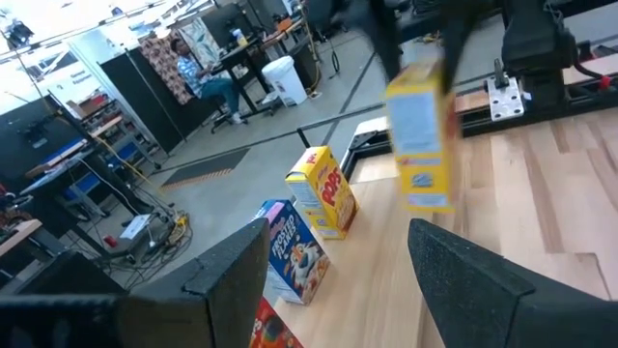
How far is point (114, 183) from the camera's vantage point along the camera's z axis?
9.463 feet

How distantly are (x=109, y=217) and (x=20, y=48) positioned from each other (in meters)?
2.607

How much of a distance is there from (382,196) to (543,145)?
0.865 ft

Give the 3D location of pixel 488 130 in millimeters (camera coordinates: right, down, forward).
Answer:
(326, -85, 574)

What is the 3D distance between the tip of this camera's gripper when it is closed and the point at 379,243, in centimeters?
33.5

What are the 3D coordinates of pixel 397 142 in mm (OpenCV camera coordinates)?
(72, -29, 265)

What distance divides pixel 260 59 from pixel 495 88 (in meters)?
4.323

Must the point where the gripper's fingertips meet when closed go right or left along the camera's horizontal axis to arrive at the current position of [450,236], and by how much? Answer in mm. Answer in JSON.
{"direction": "right", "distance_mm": 30}

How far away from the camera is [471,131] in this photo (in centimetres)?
58.7

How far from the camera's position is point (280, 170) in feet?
9.465

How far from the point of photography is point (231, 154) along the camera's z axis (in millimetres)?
3924

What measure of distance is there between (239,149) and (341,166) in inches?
132.61

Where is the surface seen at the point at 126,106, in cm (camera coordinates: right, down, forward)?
(-280.9, -106.7, 471.7)

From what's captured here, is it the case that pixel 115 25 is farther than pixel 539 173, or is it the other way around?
pixel 115 25

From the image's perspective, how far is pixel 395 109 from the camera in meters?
0.250

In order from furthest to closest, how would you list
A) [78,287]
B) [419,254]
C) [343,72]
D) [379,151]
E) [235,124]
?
[235,124], [343,72], [78,287], [379,151], [419,254]

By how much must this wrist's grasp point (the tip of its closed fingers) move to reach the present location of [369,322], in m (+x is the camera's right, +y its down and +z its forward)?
(0.053, 0.140, 0.232)

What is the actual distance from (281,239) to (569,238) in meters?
0.332

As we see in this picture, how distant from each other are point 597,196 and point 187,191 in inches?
143.82

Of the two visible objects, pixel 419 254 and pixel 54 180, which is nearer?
pixel 419 254

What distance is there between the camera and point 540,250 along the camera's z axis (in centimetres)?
36.0

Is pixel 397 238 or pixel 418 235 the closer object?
pixel 418 235

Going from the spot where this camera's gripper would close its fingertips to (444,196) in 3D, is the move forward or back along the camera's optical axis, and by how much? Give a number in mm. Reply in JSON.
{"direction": "forward", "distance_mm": 166}

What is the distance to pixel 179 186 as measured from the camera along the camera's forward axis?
3.864 meters

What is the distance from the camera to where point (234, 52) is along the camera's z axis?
416.1 centimetres

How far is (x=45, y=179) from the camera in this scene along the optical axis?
246.0cm

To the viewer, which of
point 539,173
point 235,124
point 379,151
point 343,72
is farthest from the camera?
point 235,124
